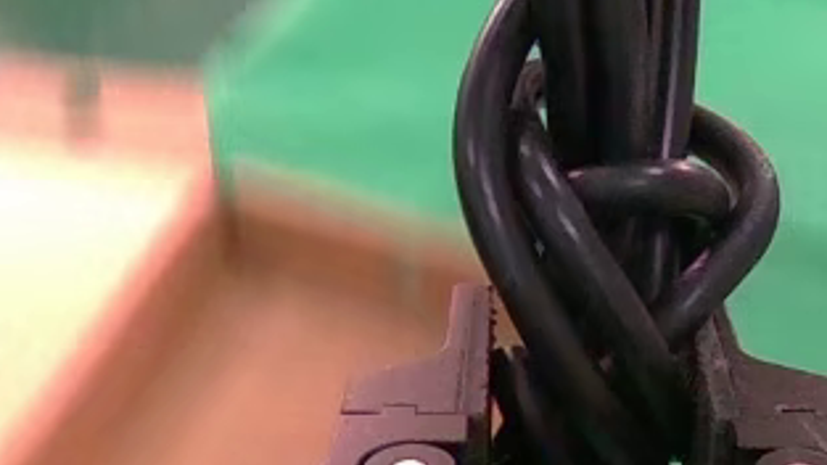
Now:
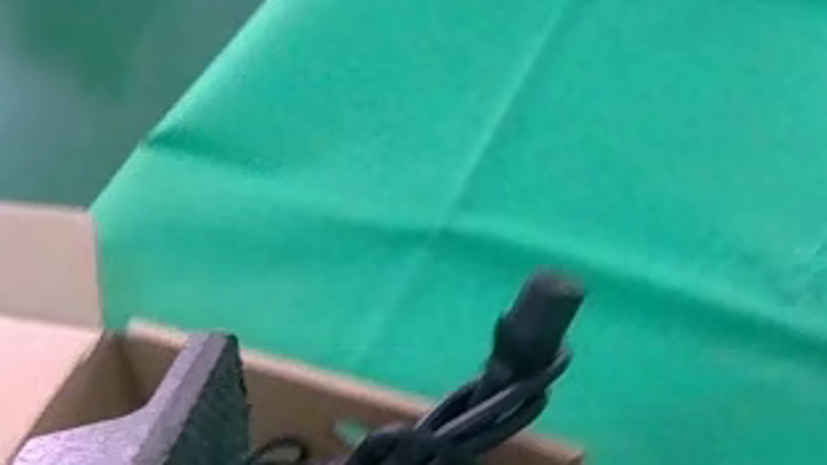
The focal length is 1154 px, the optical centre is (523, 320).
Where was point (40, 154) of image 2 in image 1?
hidden
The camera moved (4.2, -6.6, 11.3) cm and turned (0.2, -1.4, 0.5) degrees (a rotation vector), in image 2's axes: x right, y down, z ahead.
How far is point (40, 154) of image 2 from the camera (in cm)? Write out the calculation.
In image 1: hidden, so can't triangulate
Estimated depth ~ 160.3 cm
